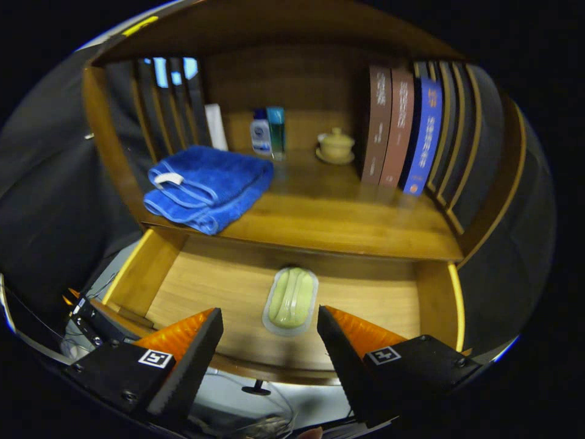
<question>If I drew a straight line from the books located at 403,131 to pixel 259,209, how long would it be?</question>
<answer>28.7 cm.</answer>
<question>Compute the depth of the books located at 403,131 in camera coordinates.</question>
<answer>26.9 cm.</answer>
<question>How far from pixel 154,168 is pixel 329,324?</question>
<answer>34.7 cm.</answer>
